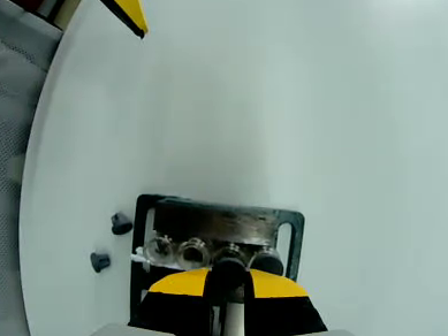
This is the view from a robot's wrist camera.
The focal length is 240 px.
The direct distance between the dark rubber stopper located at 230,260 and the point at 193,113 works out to 13.3 cm.
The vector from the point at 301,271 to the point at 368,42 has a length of 24.8 cm.
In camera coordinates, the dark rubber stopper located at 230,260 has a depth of 12.2 cm.
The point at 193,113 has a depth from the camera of 20.8 cm.
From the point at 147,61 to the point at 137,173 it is 11.1 cm.
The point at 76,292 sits 19.1 cm from the camera.
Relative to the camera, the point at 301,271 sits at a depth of 18.7 cm.
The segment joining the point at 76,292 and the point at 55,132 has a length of 16.8 cm.
